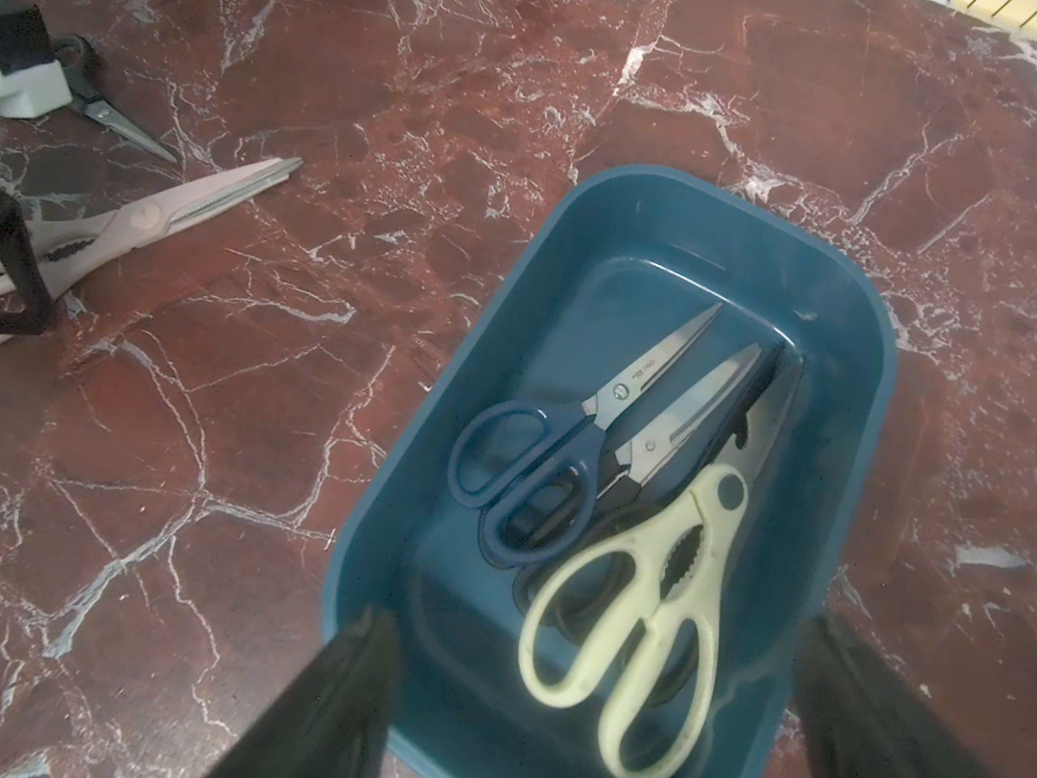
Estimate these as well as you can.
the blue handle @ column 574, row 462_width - 33 millimetres
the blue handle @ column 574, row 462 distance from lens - 264 millimetres
